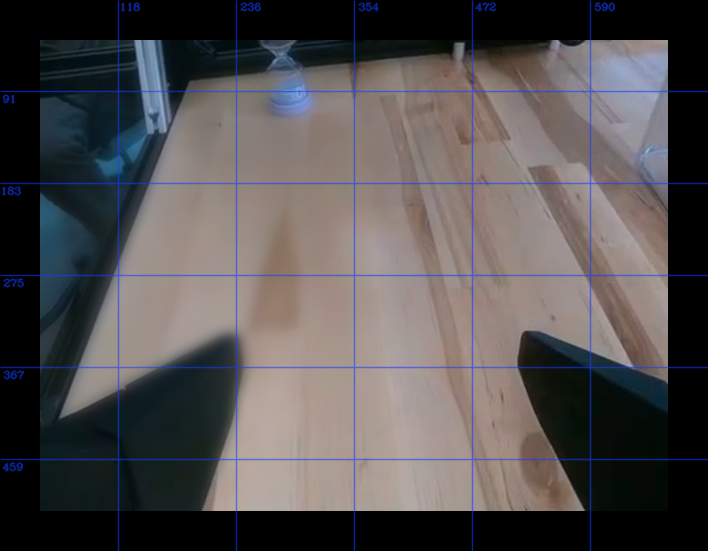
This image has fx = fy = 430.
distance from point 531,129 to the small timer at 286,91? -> 23.1cm.
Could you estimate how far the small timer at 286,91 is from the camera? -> 41.0cm.
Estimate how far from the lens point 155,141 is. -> 40.5cm.
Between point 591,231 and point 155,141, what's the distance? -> 38.6cm.
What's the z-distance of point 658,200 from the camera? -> 30.5cm.
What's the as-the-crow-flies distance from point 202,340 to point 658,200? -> 32.9cm.
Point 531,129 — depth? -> 37.3cm.
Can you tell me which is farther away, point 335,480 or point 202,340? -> Point 202,340.
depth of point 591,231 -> 29.1cm.
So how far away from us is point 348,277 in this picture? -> 28.0cm.
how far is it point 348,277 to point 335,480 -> 12.5cm.
